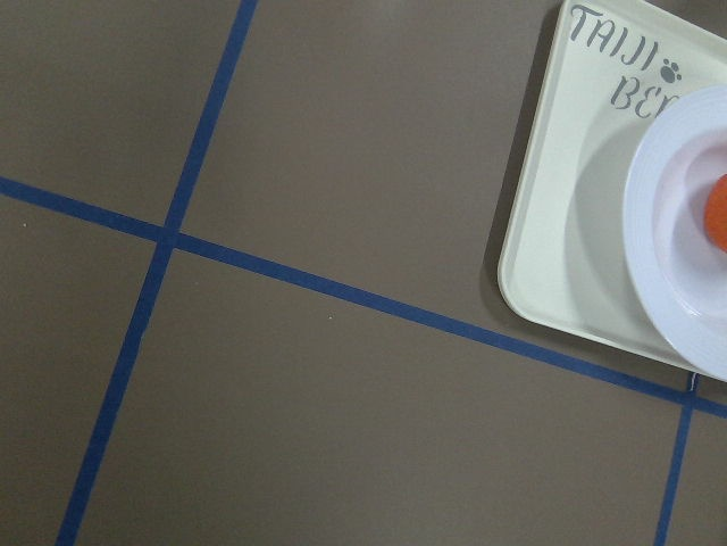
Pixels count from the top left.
The estimated depth of pixel (494, 324) from the camera is 0.372m.
The camera is separated from pixel (232, 458) by 0.326m.
Pixel (709, 34) has a depth from the camera of 0.425m.
The range from the camera to pixel (390, 433) is 0.349m.
The distance between the lens and pixel (631, 386) is 0.393m.
The real-world distance between pixel (631, 386) and pixel (127, 445) is approximately 0.348m.
The depth of pixel (127, 445) is 0.314m.
